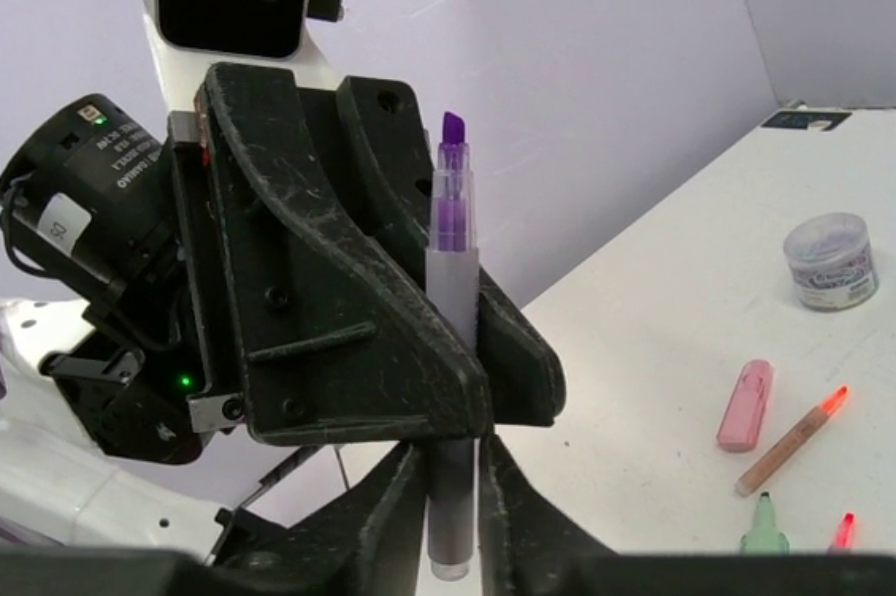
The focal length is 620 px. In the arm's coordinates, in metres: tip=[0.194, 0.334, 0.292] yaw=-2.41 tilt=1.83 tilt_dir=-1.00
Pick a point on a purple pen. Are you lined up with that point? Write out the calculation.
Purple pen: pixel (451, 260)
Going straight down, the gripper lands at: (451, 449)
Error right in the picture ~ 0.024 m
Error up in the picture ~ 0.004 m
Picture right, in the arm's axes = (cos(yaw), sin(yaw)) = (cos(-2.41), sin(-2.41)) = (-0.744, -0.668)
Picture up, in the arm's axes = (-sin(yaw), cos(yaw)) = (0.668, -0.744)
Move = error right * picture right + error up * picture up = 0.024 * (-0.744, -0.668) + 0.004 * (0.668, -0.744) = (-0.015, -0.019) m
New position = tip + move = (0.194, 0.334) + (-0.015, -0.019) = (0.179, 0.315) m
Distance to move = sqrt((-0.015)**2 + (-0.019)**2) = 0.024 m
Lined up (within 0.02 m)? 0.024 >= 0.02, so no
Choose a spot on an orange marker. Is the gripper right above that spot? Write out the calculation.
Orange marker: pixel (817, 417)
Going straight down, the gripper lands at: (451, 449)
Error right in the picture ~ 0.123 m
Error up in the picture ~ 0.222 m
Picture right, in the arm's axes = (cos(yaw), sin(yaw)) = (cos(-2.41), sin(-2.41)) = (-0.744, -0.668)
Picture up, in the arm's axes = (-sin(yaw), cos(yaw)) = (0.668, -0.744)
Move = error right * picture right + error up * picture up = 0.123 * (-0.744, -0.668) + 0.222 * (0.668, -0.744) = (0.057, -0.247) m
New position = tip + move = (0.194, 0.334) + (0.057, -0.247) = (0.251, 0.087) m
Distance to move = sqrt(0.057**2 + (-0.247)**2) = 0.253 m
Lined up (within 0.02 m)? 0.253 >= 0.02, so no
